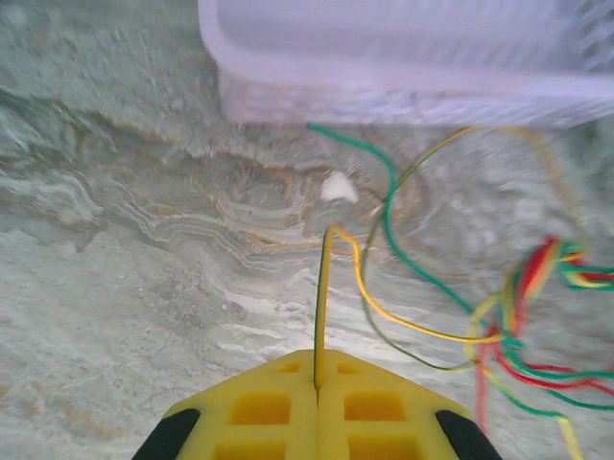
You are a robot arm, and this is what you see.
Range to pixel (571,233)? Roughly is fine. About 10 in.
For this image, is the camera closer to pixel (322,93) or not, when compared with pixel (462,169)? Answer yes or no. Yes.
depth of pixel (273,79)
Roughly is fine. About 5 in.
